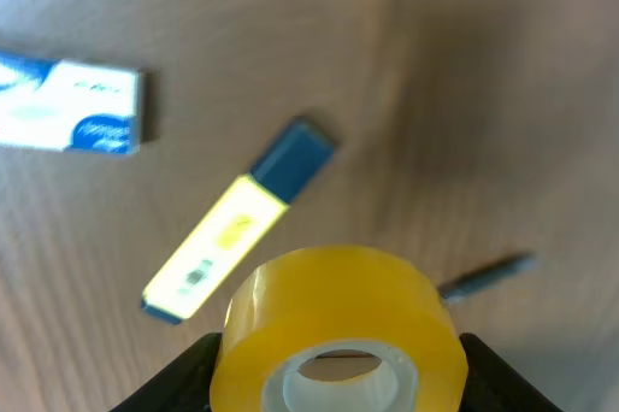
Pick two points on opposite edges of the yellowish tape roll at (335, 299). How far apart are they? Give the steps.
Physical span ≈ 4.5 cm
Edge pixels: (223, 339), (458, 339)
Span in pixels = 458 - 223 = 235 px
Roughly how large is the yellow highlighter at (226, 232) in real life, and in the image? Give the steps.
Physical span ≈ 11.5 cm
Edge pixels: (154, 315), (318, 129)
Span in pixels = √((318 - 154)² + (315 - 129)²) = 248 px
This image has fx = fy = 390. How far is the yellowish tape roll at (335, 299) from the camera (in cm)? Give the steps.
Distance = focal length × physical span / span in pixels = 390 × 4.5 / 235 = 7.5 cm
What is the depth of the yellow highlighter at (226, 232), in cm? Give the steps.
Distance = focal length × physical span / span in pixels = 390 × 11.5 / 248 = 18.1 cm
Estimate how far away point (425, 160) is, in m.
0.205
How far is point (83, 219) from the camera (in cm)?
16.7
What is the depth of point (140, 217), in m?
0.174
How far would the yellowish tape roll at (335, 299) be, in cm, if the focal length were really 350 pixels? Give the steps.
Distance = focal length × physical span / span in pixels = 350 × 4.5 / 235 = 6.7 cm
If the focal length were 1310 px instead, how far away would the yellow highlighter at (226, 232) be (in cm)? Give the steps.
Distance = focal length × physical span / span in pixels = 1310 × 11.5 / 248 = 60.7 cm
